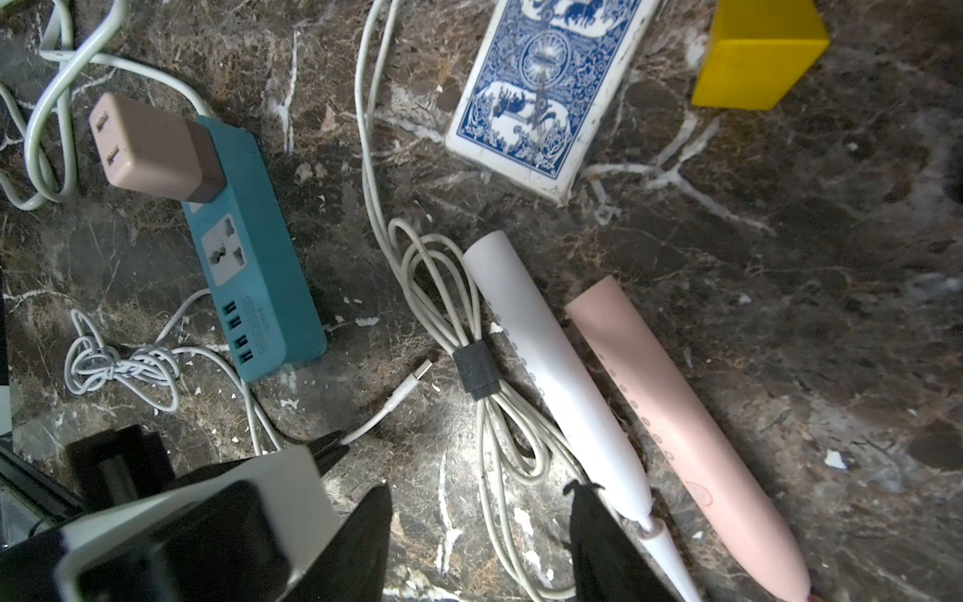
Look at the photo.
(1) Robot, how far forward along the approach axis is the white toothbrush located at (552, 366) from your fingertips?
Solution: Approx. 0.064 m.
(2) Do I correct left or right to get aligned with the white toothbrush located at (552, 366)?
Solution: It's right for the white toothbrush located at (552, 366).
